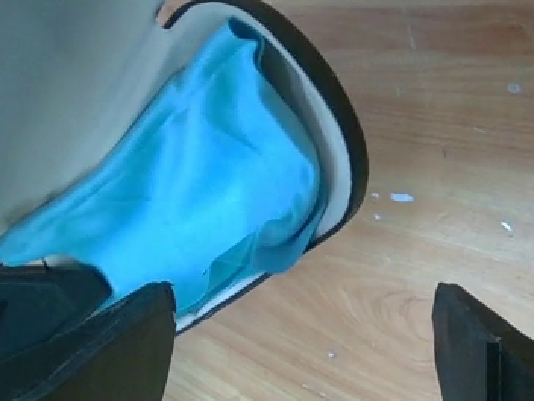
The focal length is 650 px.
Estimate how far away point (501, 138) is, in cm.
18.7
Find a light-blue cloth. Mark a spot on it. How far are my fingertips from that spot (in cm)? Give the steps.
Where the fingertips would meet: pixel (301, 302), depth: about 14.9 cm
Light-blue cloth: pixel (193, 213), depth: about 17.6 cm
Ahead = object depth - fingertip depth = 17.6 - 14.9 = 2.7 cm
Right of the fingertips: about -3.0 cm
Down from the fingertips: about -2.0 cm
Distance = sqrt(ahead^2 + right^2 + down^2) = sqrt(2.7^2 + (-3.0)^2 + (-2.0)^2) = 4.5 cm
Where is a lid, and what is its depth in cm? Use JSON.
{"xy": [28, 59], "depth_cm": 12.7}
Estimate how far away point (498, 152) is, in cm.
18.9
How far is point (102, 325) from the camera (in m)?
0.12
